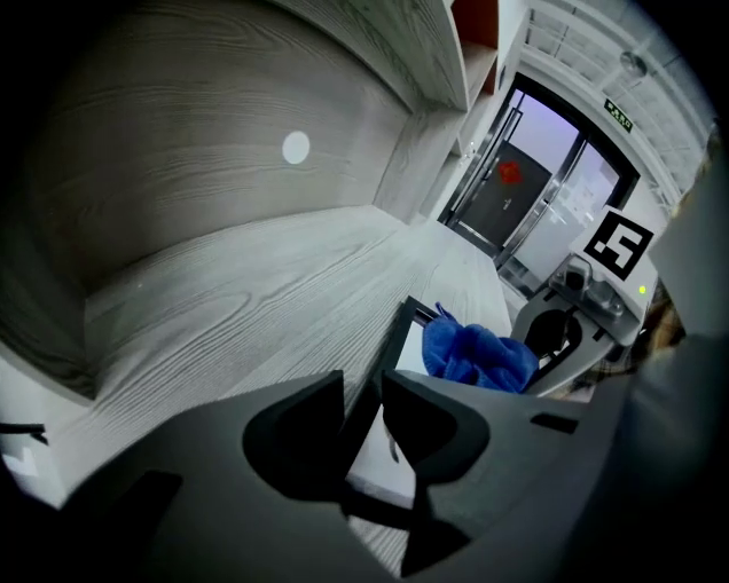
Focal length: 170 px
> Looking at this photo, what's the depth of the spot at column 423, row 328, in cm? Tell me briefly.
It's roughly 18.4 cm from the lens.
> Distance of the spot at column 322, row 340 from the lens, in cm? Tell me briefly.
14.1 cm, roughly.
> the depth at the spot at column 326, row 199, in cm? Tell me briefly.
That's 33.3 cm.
> The spot at column 281, row 209 nearer to the lens than the spot at column 311, row 293? (Y/N)
N
> How far away from the viewer does the spot at column 471, row 253 sit, in cm? Tell me briefly.
54.0 cm.
> Guess how far the spot at column 439, row 330 is from the lens. Use cm. Tell me briefly.
The depth is 16.0 cm.
